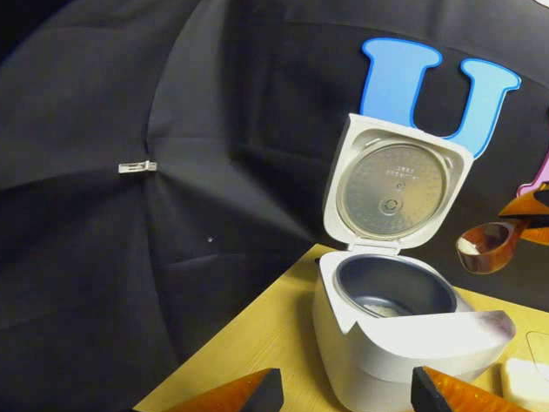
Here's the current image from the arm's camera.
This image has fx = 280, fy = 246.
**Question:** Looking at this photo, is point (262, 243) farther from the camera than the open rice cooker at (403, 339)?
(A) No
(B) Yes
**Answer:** B

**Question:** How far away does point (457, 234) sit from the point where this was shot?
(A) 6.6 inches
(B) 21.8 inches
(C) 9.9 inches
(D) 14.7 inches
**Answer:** B

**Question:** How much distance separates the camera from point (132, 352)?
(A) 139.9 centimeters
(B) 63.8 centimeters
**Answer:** B

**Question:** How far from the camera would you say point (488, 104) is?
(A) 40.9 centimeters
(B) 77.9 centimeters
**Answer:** A

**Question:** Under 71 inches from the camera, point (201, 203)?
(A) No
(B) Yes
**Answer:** B

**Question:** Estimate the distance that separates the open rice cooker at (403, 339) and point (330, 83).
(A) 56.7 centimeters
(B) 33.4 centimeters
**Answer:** A

